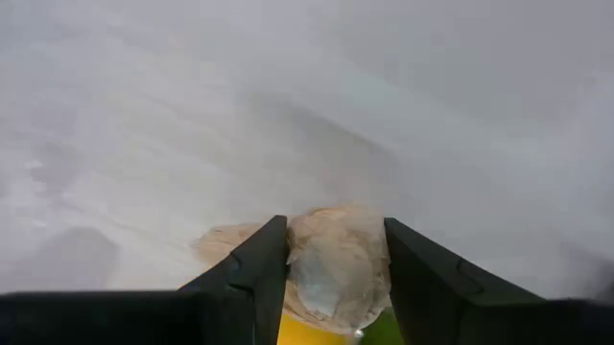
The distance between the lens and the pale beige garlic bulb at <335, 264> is 9.3 cm.
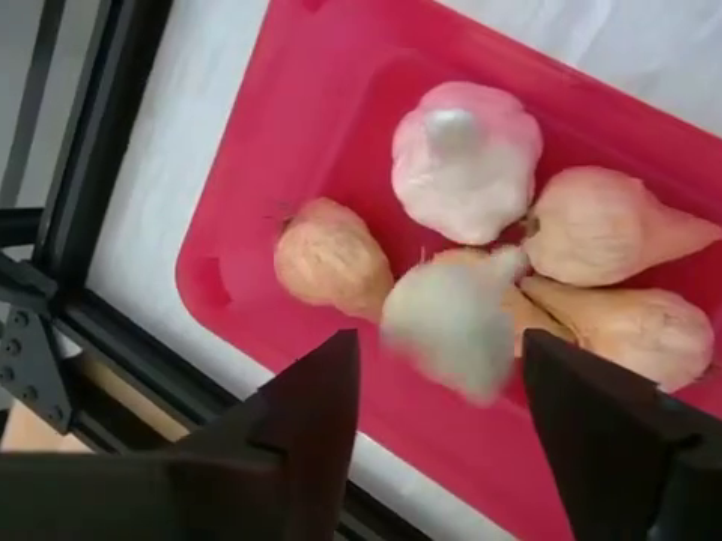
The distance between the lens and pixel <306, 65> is 16.9 cm.
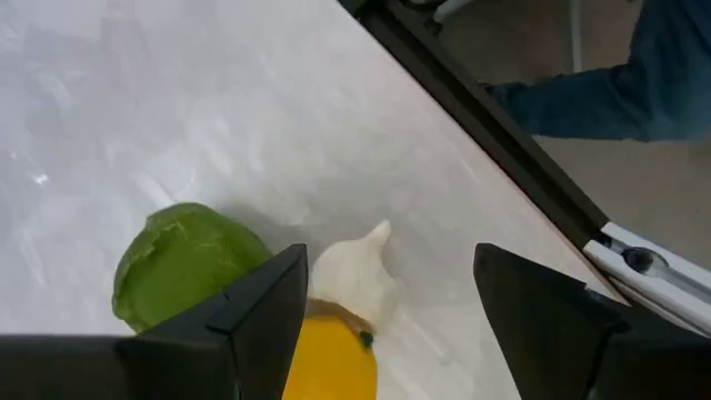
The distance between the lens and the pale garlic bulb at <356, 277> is 14.9 cm.
